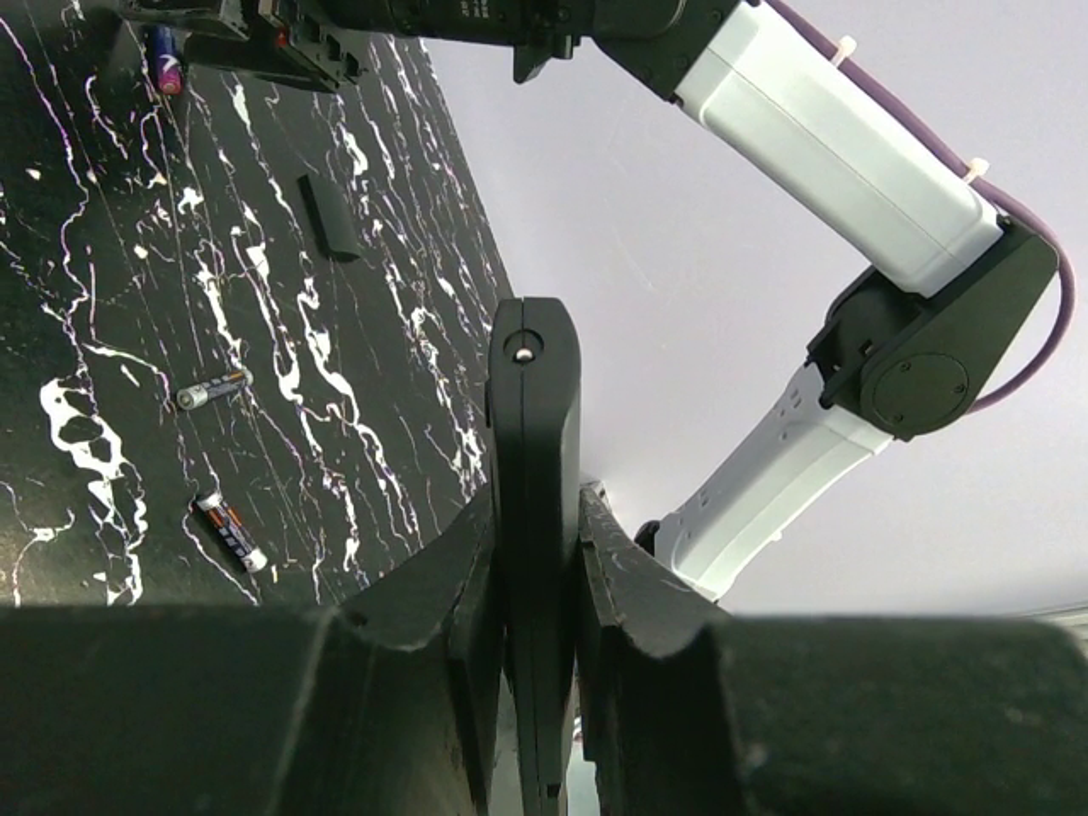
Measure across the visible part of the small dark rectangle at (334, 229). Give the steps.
Physical span ≈ 6.4 cm
Edges: (317, 175), (345, 260)
Apparent span = √((345 - 317)² + (260 - 175)²) = 89 px
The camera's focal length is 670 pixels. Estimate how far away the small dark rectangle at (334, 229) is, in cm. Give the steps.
Depth = focal length · physical span / apparent span = 670 · 6.4 / 89 = 48.2 cm
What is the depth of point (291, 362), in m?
0.39
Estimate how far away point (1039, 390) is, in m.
0.73
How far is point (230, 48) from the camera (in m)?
0.35
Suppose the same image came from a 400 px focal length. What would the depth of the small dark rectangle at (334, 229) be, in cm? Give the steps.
Depth = focal length · physical span / apparent span = 400 · 6.4 / 89 = 28.8 cm
